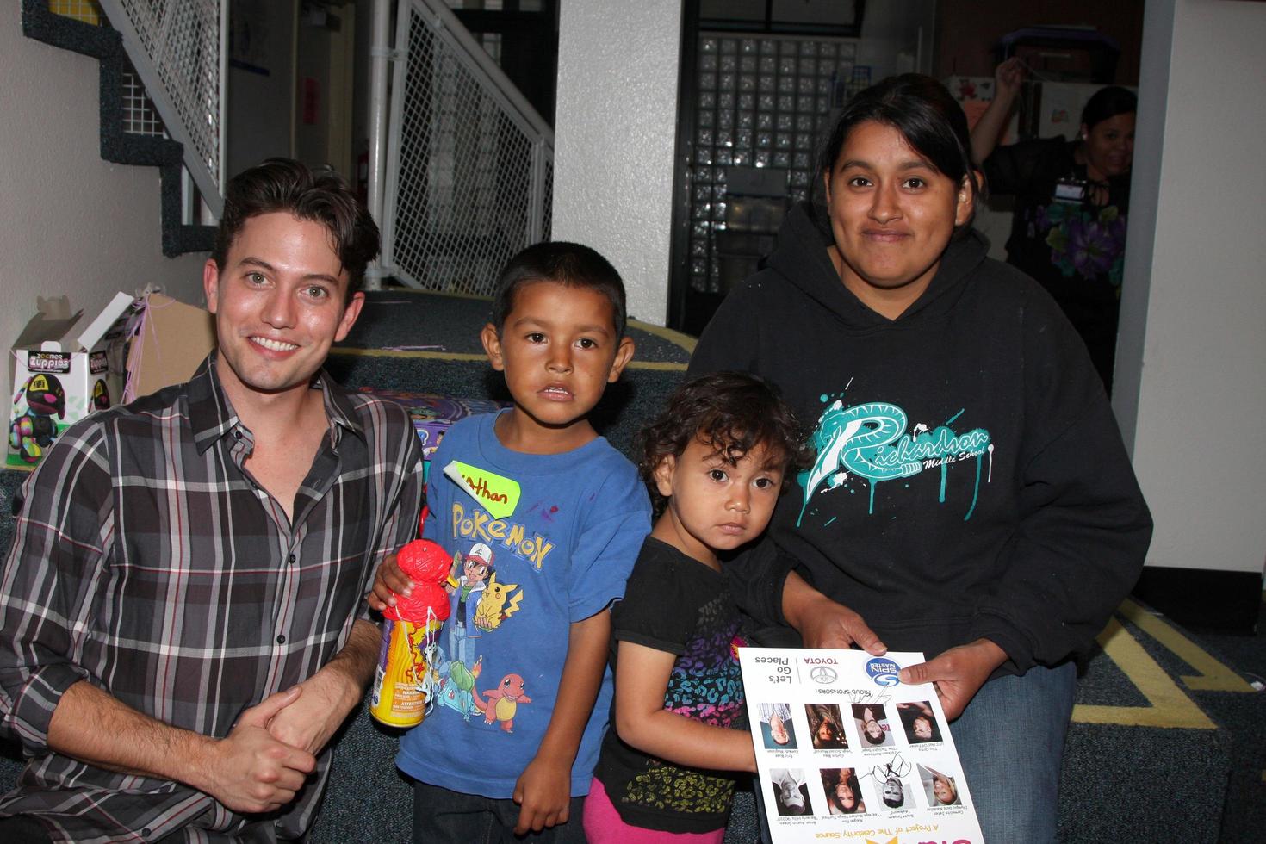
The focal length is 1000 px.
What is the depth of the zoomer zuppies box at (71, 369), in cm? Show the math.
Edges: (131, 295), (8, 467)
True size ≈ 48.3 cm
Size in pixels = √((131 − 8)² + (467 − 295)²) = 211 px
Distance = focal length × true size ÷ size in pixels = 1000 × 48.3 ÷ 211 = 228.9 cm
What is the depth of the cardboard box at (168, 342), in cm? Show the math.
Edges: (150, 293), (150, 394)
True size ≈ 24.6 cm
Size in pixels = 394 − 293 = 101 px
Distance = focal length × true size ÷ size in pixels = 1000 × 24.6 ÷ 101 = 243.6 cm
